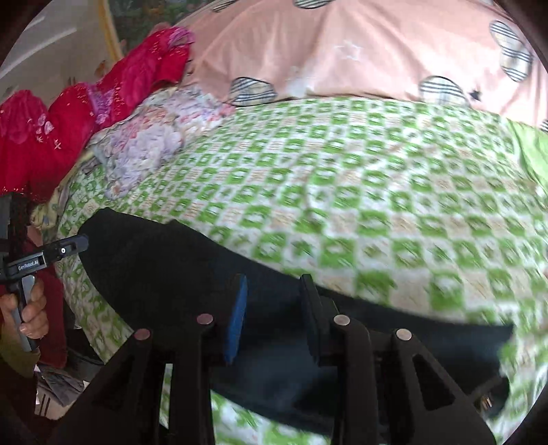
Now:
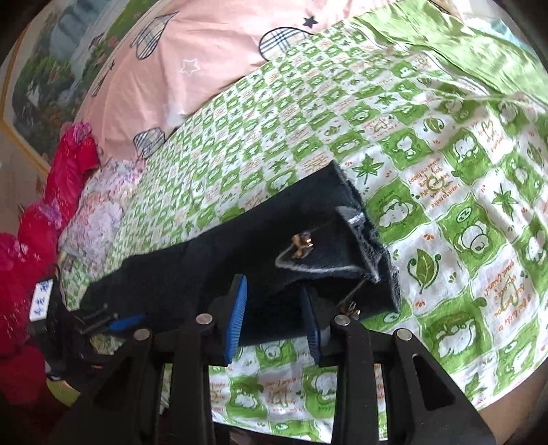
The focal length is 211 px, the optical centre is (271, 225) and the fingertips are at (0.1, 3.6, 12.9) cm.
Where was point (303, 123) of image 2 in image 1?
[459, 214]
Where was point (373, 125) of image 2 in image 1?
[517, 275]
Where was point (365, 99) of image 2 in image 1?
[513, 236]
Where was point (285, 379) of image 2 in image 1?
out of view
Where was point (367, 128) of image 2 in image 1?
[513, 276]
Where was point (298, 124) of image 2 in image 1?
[453, 209]
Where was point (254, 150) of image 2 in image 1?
[402, 202]
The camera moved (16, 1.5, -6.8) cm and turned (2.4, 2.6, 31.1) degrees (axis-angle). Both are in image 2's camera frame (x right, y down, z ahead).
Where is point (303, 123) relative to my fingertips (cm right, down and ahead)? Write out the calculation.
In image 1: (459, 214)
Lens distortion: too large to triangulate
Depth by eye ≈ 28.3 cm
Right of the camera ≈ 4.7 cm
Down from the camera ≈ -15.1 cm
From the fingertips = (right, down, depth) − fingertips = (4.7, -15.1, 28.3) − (0.1, 3.6, 12.9) = (4.6, -18.7, 15.4) cm
Between the fingers? no
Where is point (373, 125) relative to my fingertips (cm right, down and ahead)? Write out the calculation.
In image 1: (517, 275)
Lens distortion: too large to triangulate
Depth by eye ≈ 18.4 cm
Right of the camera ≈ 10.7 cm
Down from the camera ≈ -10.5 cm
From the fingertips = (right, down, depth) − fingertips = (10.7, -10.5, 18.4) − (0.1, 3.6, 12.9) = (10.6, -14.1, 5.5) cm
Between the fingers? no
